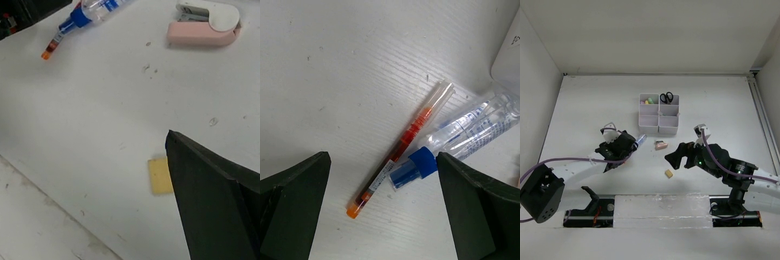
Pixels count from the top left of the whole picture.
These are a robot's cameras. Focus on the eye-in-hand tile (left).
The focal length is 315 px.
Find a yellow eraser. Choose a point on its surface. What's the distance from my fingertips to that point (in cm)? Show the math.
Where the fingertips would meet: at (76, 140), depth: about 14.9 cm
Yellow eraser: at (159, 175), depth: about 29.3 cm
Forward = object depth - fingertip depth = 29.3 - 14.9 = 14.4 cm
Right of the fingertips: about 7.3 cm
Down from the fingertips: about 5.2 cm
Total distance = sqrt(forward^2 + right^2 + down^2) = sqrt(14.4^2 + 7.3^2 + 5.2^2) = 17.0 cm
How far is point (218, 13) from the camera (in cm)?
28.0
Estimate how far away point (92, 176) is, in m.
0.34
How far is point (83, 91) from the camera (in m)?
0.37
